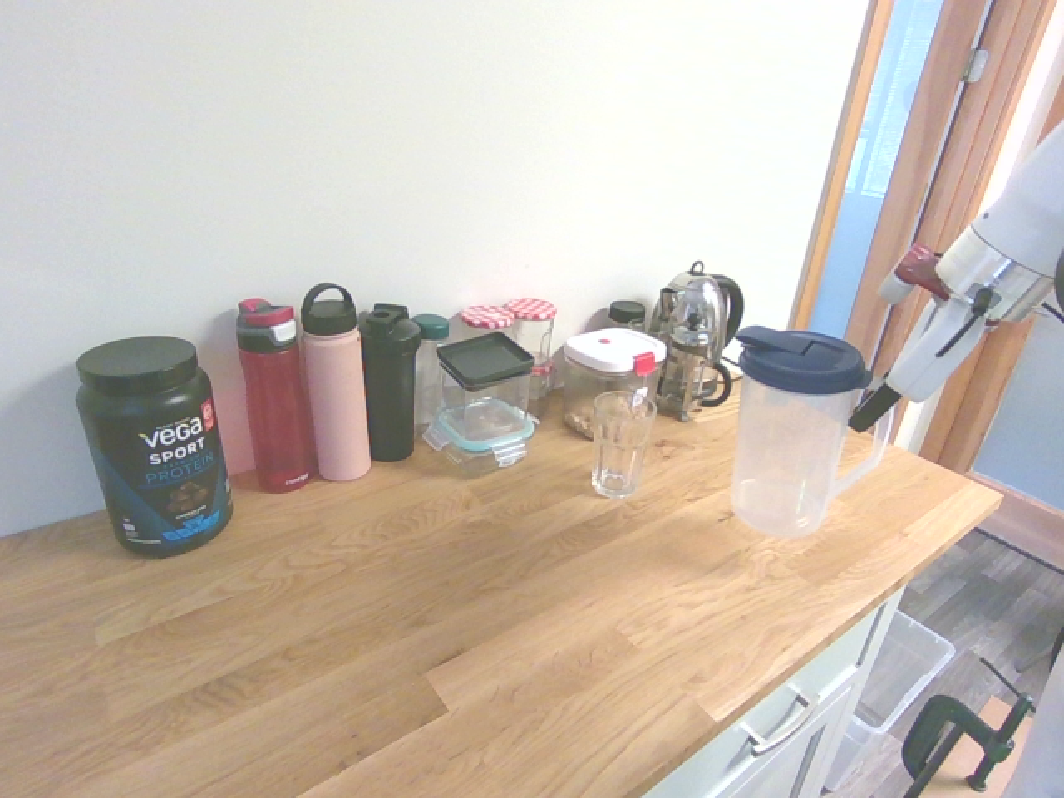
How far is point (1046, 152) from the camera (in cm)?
48.6
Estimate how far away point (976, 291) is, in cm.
53.1
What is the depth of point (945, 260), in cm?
56.0
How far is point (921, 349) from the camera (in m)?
0.524
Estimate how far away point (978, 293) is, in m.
0.530
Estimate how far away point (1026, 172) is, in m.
0.499
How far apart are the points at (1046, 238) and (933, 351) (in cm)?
13.6
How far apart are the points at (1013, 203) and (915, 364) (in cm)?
14.7
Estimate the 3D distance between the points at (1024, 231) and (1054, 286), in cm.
3.9
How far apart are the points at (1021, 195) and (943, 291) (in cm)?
16.3
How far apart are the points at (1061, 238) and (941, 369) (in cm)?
14.9
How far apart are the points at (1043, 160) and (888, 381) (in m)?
0.194
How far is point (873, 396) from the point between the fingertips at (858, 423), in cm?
4.8
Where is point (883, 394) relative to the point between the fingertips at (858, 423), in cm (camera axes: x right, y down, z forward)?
0.1, -2.9, -4.7
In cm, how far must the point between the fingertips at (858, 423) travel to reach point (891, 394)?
6.0
